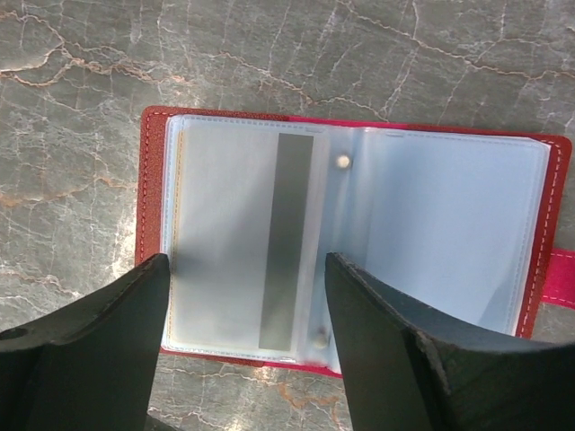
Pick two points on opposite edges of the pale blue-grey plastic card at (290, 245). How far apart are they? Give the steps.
Physical span: about 14.2 cm
Endpoints: (160, 236), (527, 262)
Span in pixels = sqrt((527 - 160)^2 + (262 - 236)^2) = 368 px
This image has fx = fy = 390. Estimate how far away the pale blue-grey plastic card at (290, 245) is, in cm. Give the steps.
Depth = focal length * physical span / span in pixels = 390 * 14.2 / 368 = 15.0 cm
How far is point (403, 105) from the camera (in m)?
0.15
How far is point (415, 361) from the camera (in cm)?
6.8
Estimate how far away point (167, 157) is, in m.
0.15
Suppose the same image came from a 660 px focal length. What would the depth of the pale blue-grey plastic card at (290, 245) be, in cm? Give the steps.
Depth = focal length * physical span / span in pixels = 660 * 14.2 / 368 = 25.5 cm
